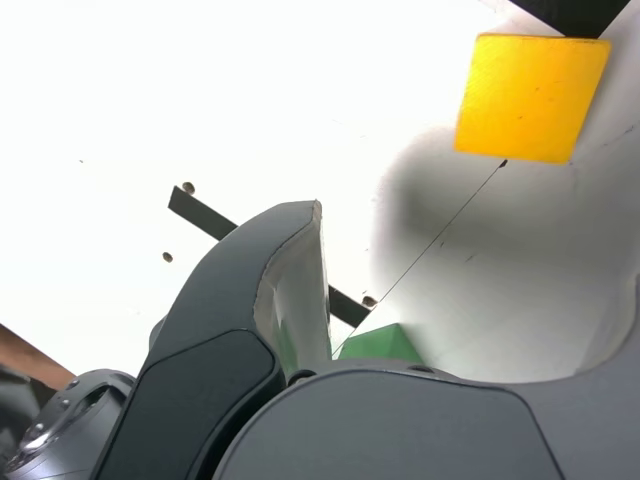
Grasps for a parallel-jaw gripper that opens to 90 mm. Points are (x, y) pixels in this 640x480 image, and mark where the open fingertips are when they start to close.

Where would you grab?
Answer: [[436, 83], [603, 98]]

